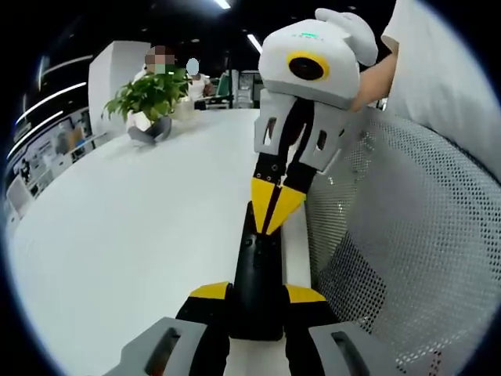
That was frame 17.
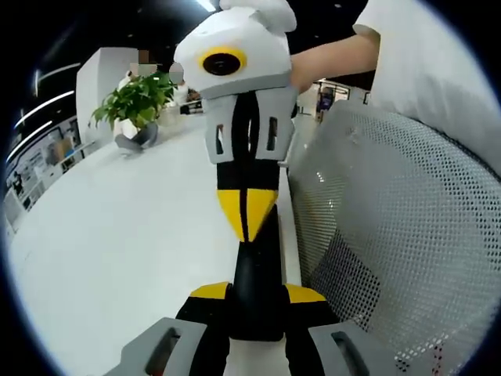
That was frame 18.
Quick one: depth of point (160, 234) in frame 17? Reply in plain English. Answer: 17 cm.
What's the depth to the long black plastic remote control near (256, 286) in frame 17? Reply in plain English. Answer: It's about 11 cm away.
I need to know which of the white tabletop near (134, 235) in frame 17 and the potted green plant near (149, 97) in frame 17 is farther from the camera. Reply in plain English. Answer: The potted green plant, by depth.
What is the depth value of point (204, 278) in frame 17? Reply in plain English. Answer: Its depth is about 13 cm.
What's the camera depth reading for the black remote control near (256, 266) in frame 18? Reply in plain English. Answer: It's about 12 cm away.
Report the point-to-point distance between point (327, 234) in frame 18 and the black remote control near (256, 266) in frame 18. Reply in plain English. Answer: Around 10 cm.
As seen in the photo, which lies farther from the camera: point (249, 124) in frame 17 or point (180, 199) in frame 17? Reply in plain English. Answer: Point (249, 124) in frame 17, it's more distant.
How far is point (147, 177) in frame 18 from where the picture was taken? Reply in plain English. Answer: I'd say 29 cm.
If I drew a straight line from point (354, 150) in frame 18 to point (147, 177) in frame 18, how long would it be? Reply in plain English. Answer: The distance is about 37 cm.
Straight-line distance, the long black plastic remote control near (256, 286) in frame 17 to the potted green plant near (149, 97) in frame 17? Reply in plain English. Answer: Around 66 cm.
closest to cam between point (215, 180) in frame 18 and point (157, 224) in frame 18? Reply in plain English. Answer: Point (157, 224) in frame 18 is closer.
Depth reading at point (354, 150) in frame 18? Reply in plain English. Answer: The camera is 17 cm from point (354, 150) in frame 18.
